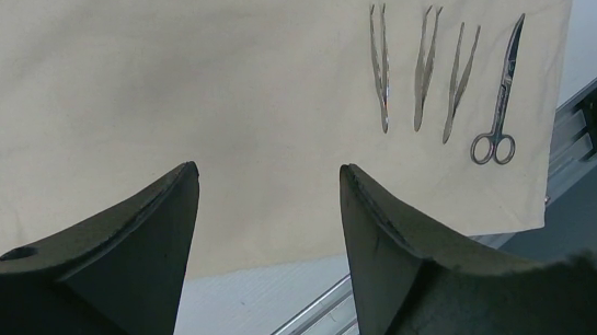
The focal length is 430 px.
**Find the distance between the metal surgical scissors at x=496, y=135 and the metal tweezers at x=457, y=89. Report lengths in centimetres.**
6.7

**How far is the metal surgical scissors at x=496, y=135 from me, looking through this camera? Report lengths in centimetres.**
39.3

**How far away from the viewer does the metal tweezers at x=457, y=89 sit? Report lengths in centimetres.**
36.7

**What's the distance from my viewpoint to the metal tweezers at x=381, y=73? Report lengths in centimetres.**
34.0

